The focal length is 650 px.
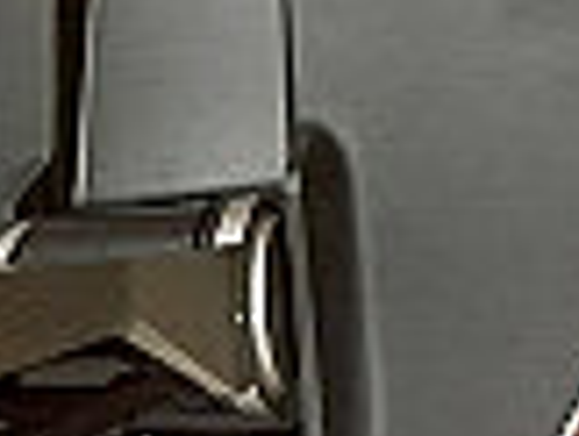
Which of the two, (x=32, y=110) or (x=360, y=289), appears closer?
(x=360, y=289)

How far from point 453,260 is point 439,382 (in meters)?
0.071

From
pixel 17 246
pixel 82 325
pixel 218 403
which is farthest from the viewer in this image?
pixel 17 246

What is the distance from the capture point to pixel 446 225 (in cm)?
39.3

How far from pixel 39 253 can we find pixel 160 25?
226mm

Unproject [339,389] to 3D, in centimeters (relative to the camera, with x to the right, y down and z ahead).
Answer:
(2.9, 10.3, 39.2)

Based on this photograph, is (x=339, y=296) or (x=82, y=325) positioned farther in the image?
(x=339, y=296)

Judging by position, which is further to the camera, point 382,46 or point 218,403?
point 382,46

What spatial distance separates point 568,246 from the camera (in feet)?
1.243

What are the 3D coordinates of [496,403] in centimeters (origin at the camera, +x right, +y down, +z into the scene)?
(11.7, 10.6, 37.8)

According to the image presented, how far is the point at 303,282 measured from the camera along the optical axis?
1.290 feet

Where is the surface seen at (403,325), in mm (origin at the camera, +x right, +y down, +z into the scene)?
(67, 63, 389)

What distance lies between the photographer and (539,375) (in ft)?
1.231

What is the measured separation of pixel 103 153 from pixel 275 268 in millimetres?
217

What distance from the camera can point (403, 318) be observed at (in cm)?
39.0

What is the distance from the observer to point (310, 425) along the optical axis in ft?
1.285

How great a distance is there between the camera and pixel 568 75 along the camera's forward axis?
0.388 metres

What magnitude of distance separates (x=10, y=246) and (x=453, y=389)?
10.91 inches

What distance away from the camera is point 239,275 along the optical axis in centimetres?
32.1

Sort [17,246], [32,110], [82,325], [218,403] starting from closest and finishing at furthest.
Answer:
[82,325]
[218,403]
[17,246]
[32,110]

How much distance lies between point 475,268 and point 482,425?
8.9 centimetres

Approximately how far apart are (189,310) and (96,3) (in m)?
0.344

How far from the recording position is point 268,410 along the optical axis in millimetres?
347
